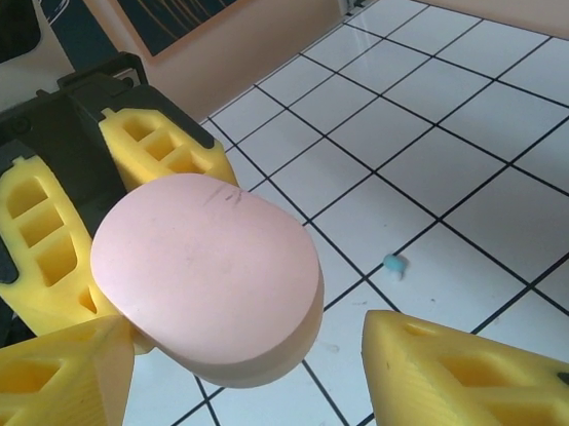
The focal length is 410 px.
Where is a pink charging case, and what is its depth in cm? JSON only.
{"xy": [204, 264], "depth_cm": 8.6}
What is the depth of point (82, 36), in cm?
62.2
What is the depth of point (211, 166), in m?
0.126
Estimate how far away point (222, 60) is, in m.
0.750
